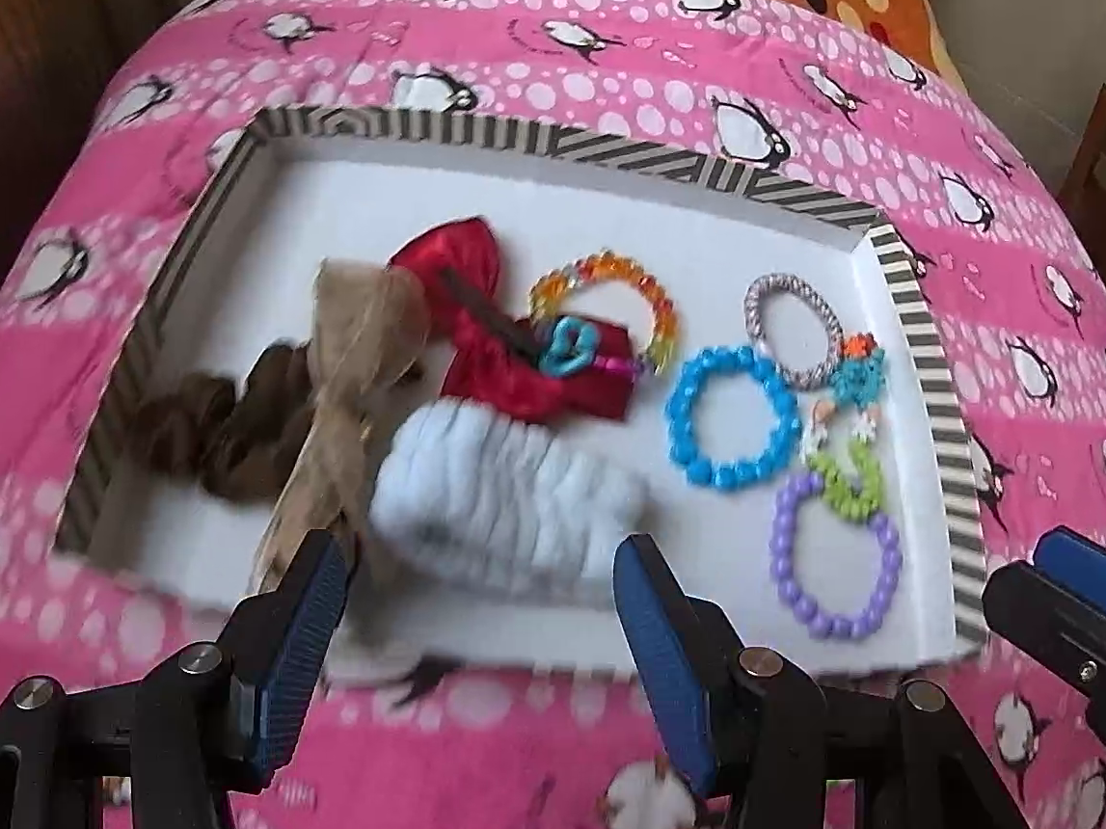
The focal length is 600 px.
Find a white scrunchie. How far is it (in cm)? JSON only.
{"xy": [486, 499], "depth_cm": 15.9}
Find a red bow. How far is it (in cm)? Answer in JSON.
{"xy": [486, 373], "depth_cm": 21.3}
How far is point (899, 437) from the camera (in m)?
0.222
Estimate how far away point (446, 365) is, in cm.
22.7
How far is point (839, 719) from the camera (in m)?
0.065
